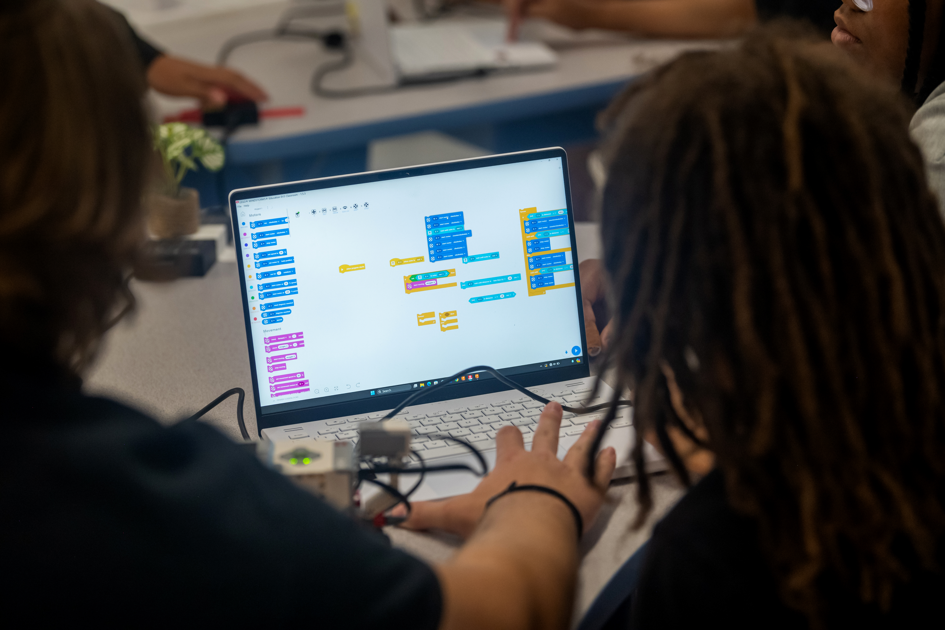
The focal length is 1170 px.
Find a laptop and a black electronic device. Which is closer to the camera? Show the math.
Laptop: at (419, 307), depth ~ 115.2 cm
Black electronic device: at (175, 259), depth ~ 143.9 cm
Comparison: 115.2 < 143.9
Closer to the camera: laptop
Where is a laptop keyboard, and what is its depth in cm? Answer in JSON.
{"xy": [473, 424], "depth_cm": 113.3}
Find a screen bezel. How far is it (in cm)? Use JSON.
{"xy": [437, 394], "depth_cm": 116.3}
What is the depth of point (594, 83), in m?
1.895
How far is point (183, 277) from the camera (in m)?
1.459
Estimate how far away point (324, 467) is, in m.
0.939
